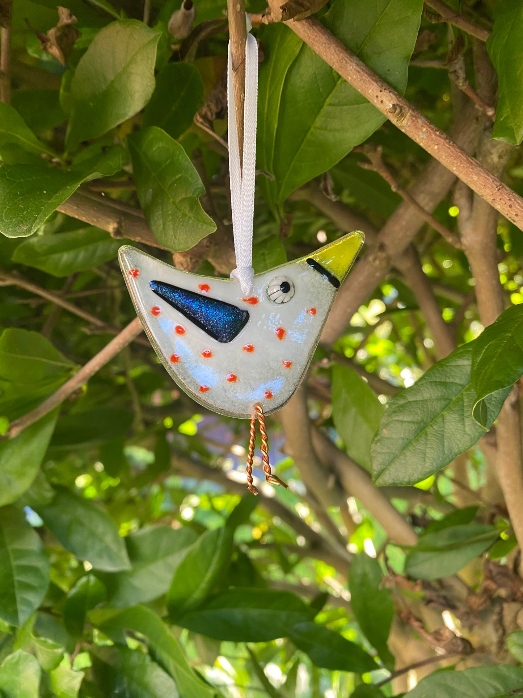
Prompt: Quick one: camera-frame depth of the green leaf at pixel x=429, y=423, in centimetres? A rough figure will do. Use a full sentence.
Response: The green leaf at pixel x=429, y=423 appears at a camera distance of 33 centimetres.

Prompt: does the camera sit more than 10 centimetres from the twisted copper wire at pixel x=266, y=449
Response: Yep.

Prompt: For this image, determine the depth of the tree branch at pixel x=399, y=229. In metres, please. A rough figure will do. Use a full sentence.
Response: The tree branch at pixel x=399, y=229 lies at roughly 0.40 metres from the camera.

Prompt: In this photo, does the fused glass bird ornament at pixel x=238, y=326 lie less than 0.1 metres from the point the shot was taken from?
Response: Nope.

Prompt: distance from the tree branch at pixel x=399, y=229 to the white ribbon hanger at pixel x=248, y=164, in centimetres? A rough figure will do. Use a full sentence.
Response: The actual distance between the tree branch at pixel x=399, y=229 and the white ribbon hanger at pixel x=248, y=164 is close to 11 centimetres.

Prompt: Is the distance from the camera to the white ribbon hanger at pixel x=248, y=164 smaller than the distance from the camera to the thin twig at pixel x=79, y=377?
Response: Yep.

